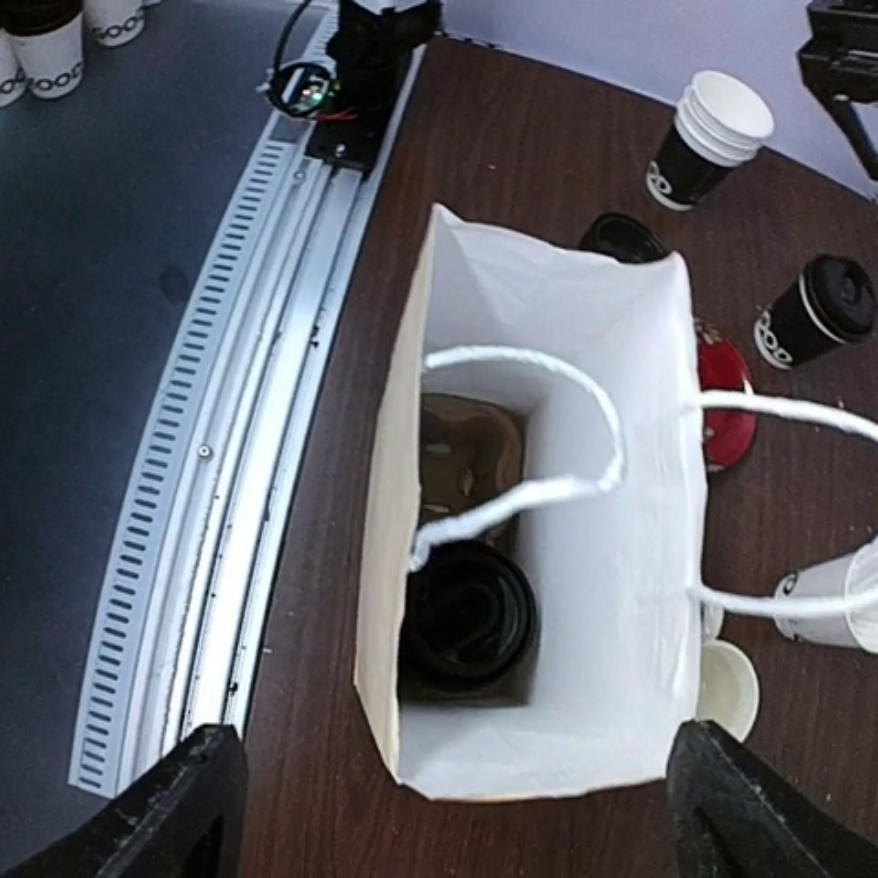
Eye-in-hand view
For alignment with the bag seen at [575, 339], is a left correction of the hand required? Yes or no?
No.

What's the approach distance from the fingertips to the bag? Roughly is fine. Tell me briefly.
Approximately 24 centimeters.

